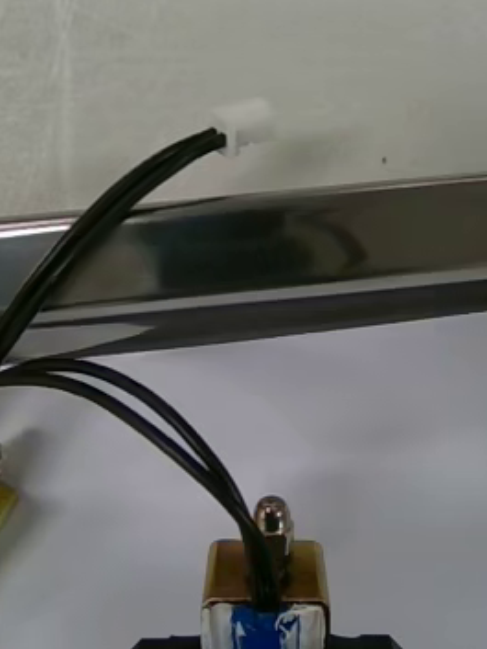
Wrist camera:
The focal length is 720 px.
### Which one is closer up, the point at 410,512 or the point at 79,280?
I'd say the point at 79,280.

### Which one is closer up, the metal tray located at 399,230 or the point at 443,61?
I'd say the metal tray located at 399,230.

### How far does the camera sit from the point at 10,32? Use mm.
113 millimetres or so.

### camera to the point at 272,114 distance pls
Use mm.
I'd say 118 millimetres.

### Estimate how far from the lens the point at 2,504 is. Use mm.
121 millimetres, roughly.

### Quick one: depth of the point at 441,21? Use mm.
Looks like 116 millimetres.

### Judging from the image, how far is the metal tray located at 399,230 from the point at 410,512? Use mm.
Looks like 64 millimetres.

